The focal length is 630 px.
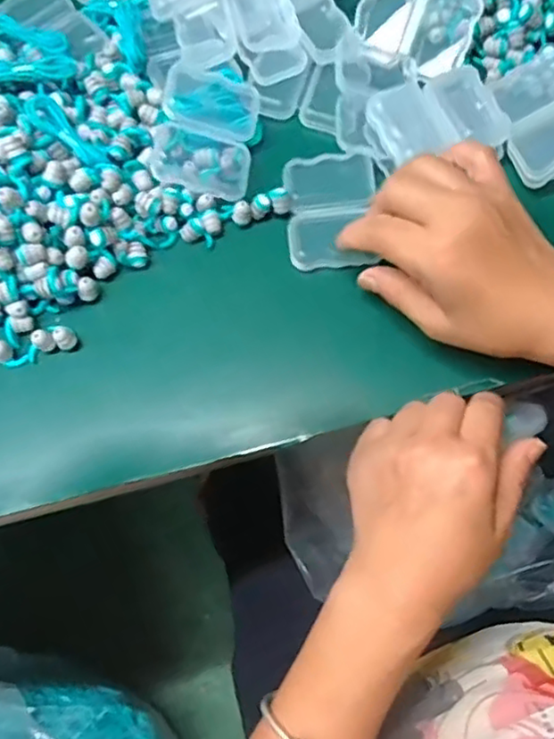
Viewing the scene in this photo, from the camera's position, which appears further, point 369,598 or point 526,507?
point 526,507

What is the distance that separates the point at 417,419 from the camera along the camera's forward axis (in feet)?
1.05

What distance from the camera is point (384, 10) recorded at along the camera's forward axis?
447mm

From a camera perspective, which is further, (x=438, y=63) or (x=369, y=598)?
(x=438, y=63)

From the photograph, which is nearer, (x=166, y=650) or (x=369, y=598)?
(x=369, y=598)

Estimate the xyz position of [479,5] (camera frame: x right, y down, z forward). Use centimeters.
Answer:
(12.9, -22.9, 41.4)

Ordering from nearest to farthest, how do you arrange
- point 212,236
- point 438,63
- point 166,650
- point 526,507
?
point 212,236, point 438,63, point 526,507, point 166,650

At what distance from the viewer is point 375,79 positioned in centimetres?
43.2

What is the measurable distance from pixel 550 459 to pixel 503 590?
4.77 inches

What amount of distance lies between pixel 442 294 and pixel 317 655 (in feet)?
0.61

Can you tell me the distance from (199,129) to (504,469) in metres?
0.27

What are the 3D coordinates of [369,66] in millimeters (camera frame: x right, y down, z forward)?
(62, -197, 428)

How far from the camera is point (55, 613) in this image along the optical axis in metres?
1.11

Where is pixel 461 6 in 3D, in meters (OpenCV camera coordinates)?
(0.121, -0.235, 0.426)

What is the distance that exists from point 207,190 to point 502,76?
0.681 feet

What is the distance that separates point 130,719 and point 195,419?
0.61 meters

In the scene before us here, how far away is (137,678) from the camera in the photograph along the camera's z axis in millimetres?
1035

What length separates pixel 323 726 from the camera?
10.94 inches

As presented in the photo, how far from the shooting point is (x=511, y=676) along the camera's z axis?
0.34 m

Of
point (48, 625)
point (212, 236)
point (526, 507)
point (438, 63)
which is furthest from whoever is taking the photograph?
point (48, 625)

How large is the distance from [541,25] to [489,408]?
25.7cm

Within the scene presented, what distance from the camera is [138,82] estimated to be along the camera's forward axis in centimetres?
41.4

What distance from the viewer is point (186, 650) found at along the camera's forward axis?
97.8 centimetres
